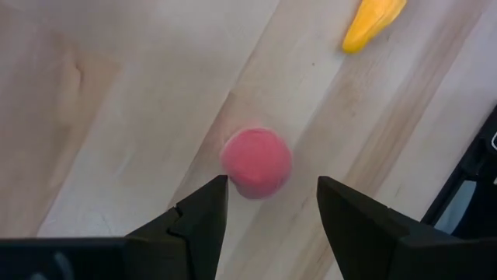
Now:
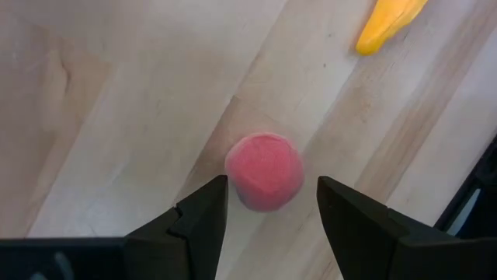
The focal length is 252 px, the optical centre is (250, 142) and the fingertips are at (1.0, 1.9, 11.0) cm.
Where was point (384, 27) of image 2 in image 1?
[367, 28]
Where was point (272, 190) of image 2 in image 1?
[265, 179]
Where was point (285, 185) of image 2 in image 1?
[276, 174]
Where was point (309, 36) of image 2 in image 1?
[299, 37]
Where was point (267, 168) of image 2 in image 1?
[260, 159]
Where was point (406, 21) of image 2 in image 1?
[387, 22]
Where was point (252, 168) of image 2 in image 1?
[246, 159]
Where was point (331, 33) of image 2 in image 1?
[320, 34]
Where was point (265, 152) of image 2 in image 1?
[259, 144]
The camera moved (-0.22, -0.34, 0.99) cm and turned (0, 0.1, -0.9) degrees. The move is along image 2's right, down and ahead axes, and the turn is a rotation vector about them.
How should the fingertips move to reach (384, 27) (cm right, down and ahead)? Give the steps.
Same point in image 1: (367, 28)
Lens distortion: small
Without the rotation = (367, 28) rotated by (0, -0.1, 0.9) degrees = (368, 30)
Parallax in x = 368 - 384 = -16 px
Pixels from centre = 368 - 250 = 118 px
Depth = (focal length × move right - pixels from centre × move ahead) / parallax = (252 × (-0.22) - 118 × 0.99) / (-16) = (-55.44 - 116.82) / (-16) = -172.26 / (-16) = 10.8 cm
Right of the camera = (x - centre x) × depth / focal length = (384 - 250) × 10.8 / 252 = 5.7 cm
Down from the camera = (y - centre y) × depth / focal length = (27 - 142) × 10.8 / 252 = -4.9 cm
Offset = (right, down, depth) - fingertips = (5.7, -4.9, 10.8) - (1.0, 1.9, 11.0) = (4.7, -6.8, -0.2) cm
Would the fingertips close on that exact spot? no
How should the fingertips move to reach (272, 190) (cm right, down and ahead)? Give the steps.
Same point in image 1: (265, 179)
Lens distortion: small
Without the rotation = (265, 179) rotated by (0, -0.1, 0.9) degrees = (264, 179)
Parallax in y = 179 - 190 = -11 px
Pixels from centre = 179 - 142 = 37 px
Depth = (focal length × move down - pixels from centre × move ahead) / parallax = (252 × (-0.34) - 37 × 0.99) / (-11) = (-85.68 - 36.63) / (-11) = -122.31 / (-11) = 11.1 cm
Right of the camera = (x - centre x) × depth / focal length = (272 - 250) × 11.1 / 252 = 1.0 cm
Down from the camera = (y - centre y) × depth / focal length = (190 - 142) × 11.1 / 252 = 2.1 cm
Offset = (right, down, depth) - fingertips = (1.0, 2.1, 11.1) - (1.0, 1.9, 11.0) = (0.0, 0.2, 0.1) cm
Would the fingertips close on that exact spot? yes
